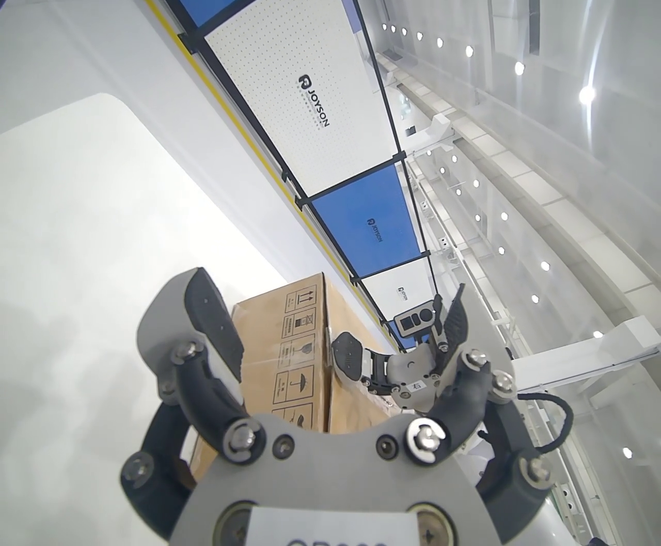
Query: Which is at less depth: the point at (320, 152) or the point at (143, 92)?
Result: the point at (143, 92)
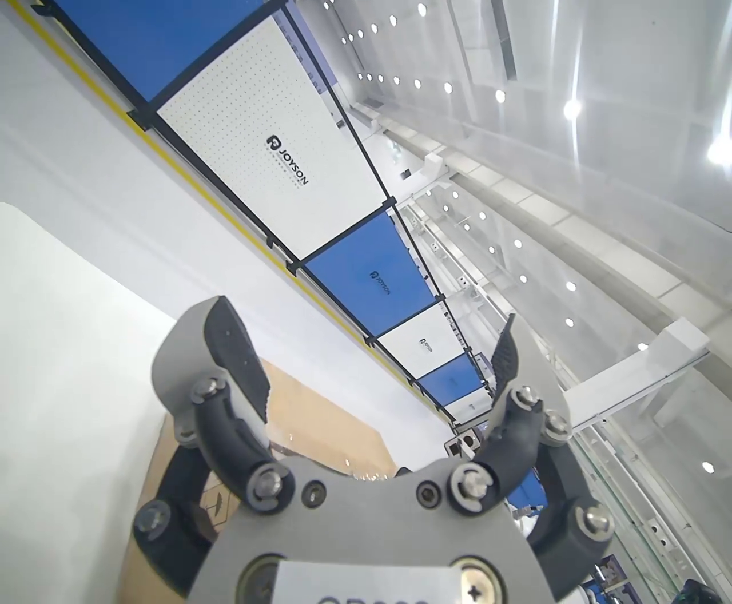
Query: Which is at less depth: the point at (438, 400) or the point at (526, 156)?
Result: the point at (438, 400)
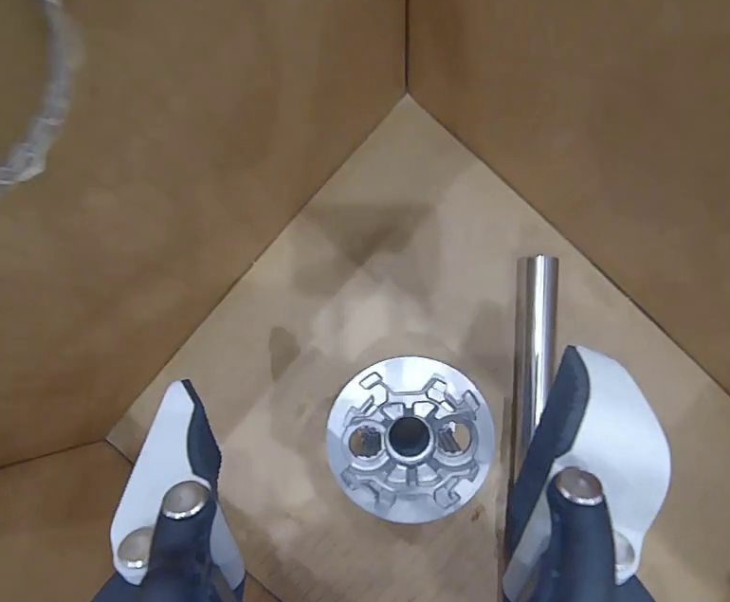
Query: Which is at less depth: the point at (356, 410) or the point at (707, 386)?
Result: the point at (356, 410)
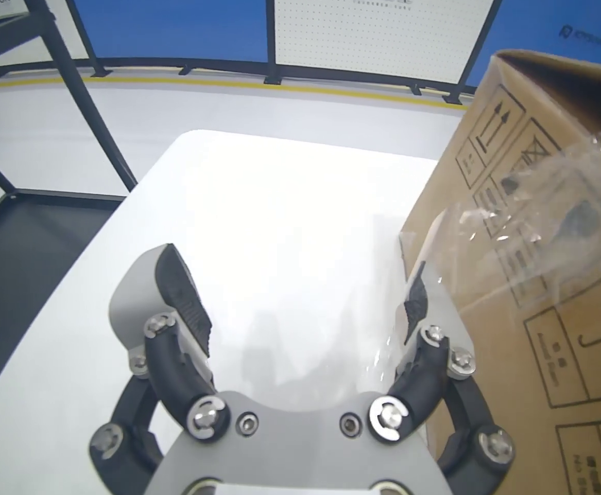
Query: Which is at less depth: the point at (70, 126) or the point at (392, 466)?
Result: the point at (392, 466)
